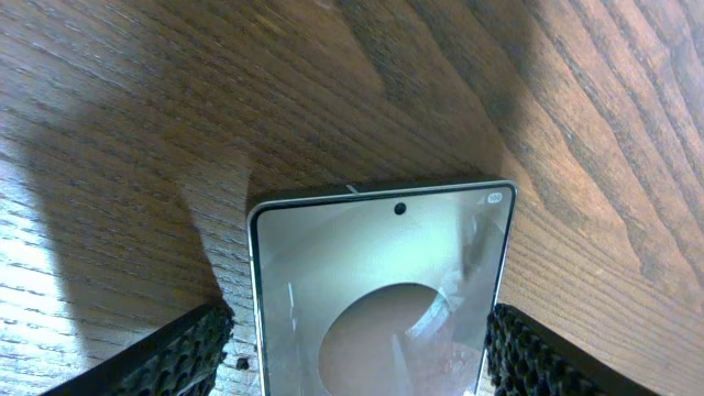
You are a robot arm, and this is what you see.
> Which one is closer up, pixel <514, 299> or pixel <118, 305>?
pixel <118, 305>
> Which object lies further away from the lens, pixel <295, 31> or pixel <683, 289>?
pixel <683, 289>
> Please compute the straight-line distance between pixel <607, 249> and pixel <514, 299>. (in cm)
4.7
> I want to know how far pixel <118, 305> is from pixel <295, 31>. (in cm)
7.4
